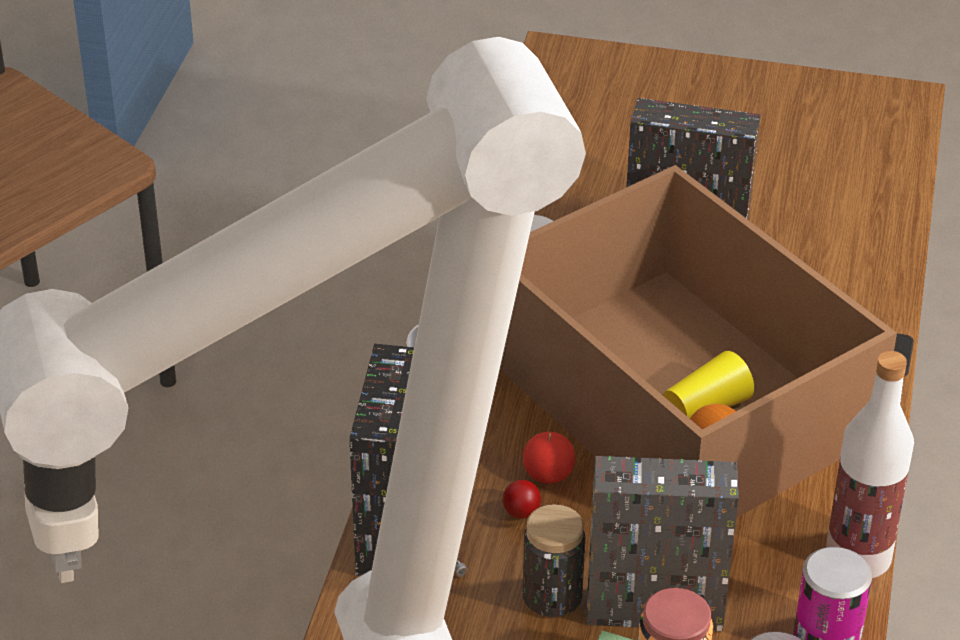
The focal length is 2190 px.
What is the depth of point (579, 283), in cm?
279.4
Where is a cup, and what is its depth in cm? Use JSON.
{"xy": [713, 385], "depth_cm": 264.8}
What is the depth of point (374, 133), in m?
4.299
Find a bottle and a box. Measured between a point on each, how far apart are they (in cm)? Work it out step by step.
Bottle: pixel (873, 471), depth ≈ 238.0 cm
Box: pixel (659, 534), depth ≈ 233.5 cm
Gap across the image ≈ 24.5 cm
Depth gap = 238.0 − 233.5 = 4.5 cm
Total distance = √(gap across the image² + depth gap²) = √(24.5² + 4.5²) = 24.9 cm
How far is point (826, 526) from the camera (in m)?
2.554
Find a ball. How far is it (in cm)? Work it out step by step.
Position in the image: (521, 499)
Edge pixels: (508, 511), (534, 485)
Span in the image = √((534 − 508)² + (511 − 485)²) = 37 px
Actual span ≈ 4.3 cm
Depth = focal length × actual span ÷ span in the image = 2190 × 4.3 ÷ 37 = 254.5 cm
